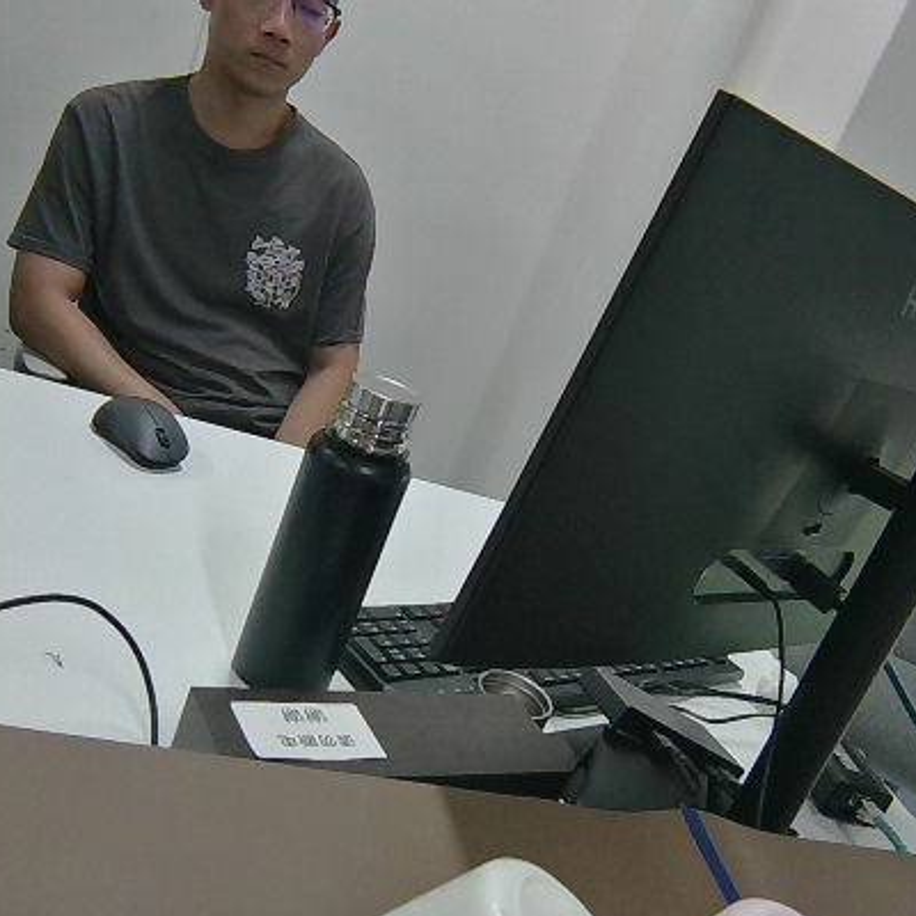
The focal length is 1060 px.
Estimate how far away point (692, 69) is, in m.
1.980
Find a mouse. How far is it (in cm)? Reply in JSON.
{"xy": [143, 429], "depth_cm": 98.3}
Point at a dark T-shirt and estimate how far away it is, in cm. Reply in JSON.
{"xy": [223, 257], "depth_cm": 149.0}
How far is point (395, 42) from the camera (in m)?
2.135
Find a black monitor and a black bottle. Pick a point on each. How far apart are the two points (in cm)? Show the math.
Black monitor: at (802, 330), depth ≈ 57.0 cm
Black bottle: at (351, 482), depth ≈ 66.2 cm
Gap in the image plane ≈ 26.6 cm
Depth gap = 66.2 - 57.0 = 9.2 cm
Total distance = sqrt(gap in the image plane^2 + depth gap^2) = sqrt(26.6^2 + 9.2^2) = 28.1 cm
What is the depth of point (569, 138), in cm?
233.0
